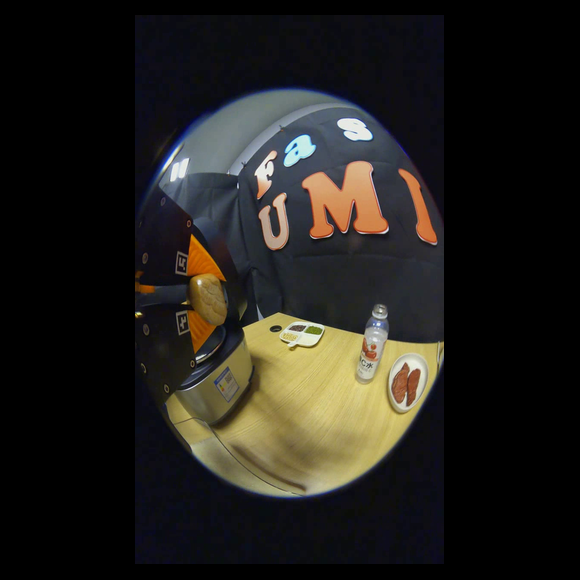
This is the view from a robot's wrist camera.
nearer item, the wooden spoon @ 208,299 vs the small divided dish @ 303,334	the wooden spoon
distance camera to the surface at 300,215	0.571 metres
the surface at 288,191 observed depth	0.560 metres
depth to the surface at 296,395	0.252 metres
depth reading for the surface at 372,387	0.202 metres
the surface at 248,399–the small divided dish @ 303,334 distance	0.346 metres
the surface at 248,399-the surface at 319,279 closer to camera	the surface at 248,399
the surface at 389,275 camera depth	0.351 metres
